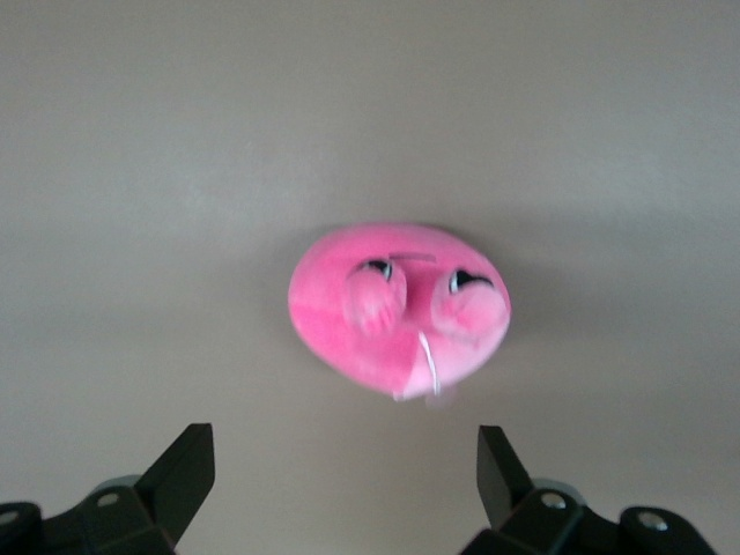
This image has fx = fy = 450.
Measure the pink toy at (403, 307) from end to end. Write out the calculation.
Actual span: about 16.9 cm
Edges: (312, 247), (483, 361)
Span in the image = sqrt((483 - 312)^2 + (361 - 247)^2) = 206 px
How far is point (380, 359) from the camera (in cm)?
34.3
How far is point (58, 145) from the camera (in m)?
0.448
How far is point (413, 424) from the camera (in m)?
0.490
